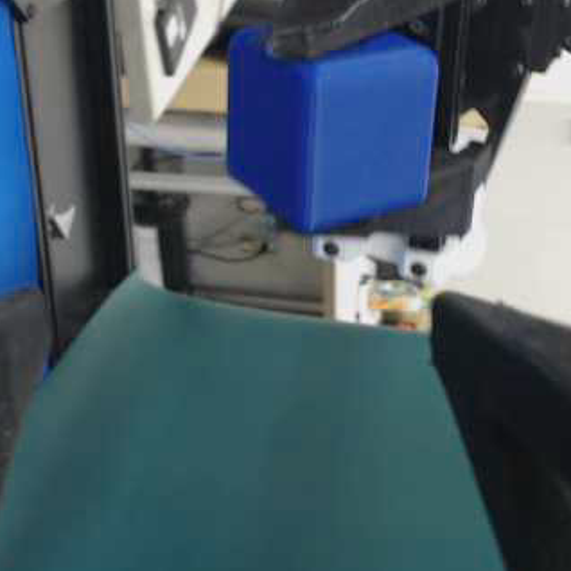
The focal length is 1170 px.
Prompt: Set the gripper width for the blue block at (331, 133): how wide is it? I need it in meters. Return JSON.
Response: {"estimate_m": 0.051}

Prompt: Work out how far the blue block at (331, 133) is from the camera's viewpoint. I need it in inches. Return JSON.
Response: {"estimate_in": 10.7}

